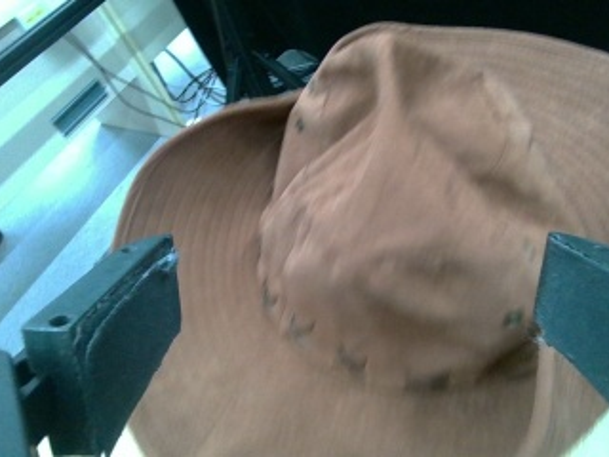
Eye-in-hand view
<question>Which one is closer to the lens, the spot at x=14, y=44 or the spot at x=214, y=39, in this image? Format: JSON</question>
<answer>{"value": "spot at x=14, y=44"}</answer>
<question>Which one is closer to the lens, the spot at x=128, y=168 or the spot at x=23, y=136, in this image? Format: JSON</question>
<answer>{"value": "spot at x=23, y=136"}</answer>
<question>Which one is closer to the lens, the spot at x=29, y=132 or the spot at x=88, y=221, in this image? Format: JSON</question>
<answer>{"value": "spot at x=29, y=132"}</answer>
<question>Find the depth of the spot at x=214, y=56. Report lengths in meters. Format: JSON</question>
<answer>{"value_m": 1.42}</answer>
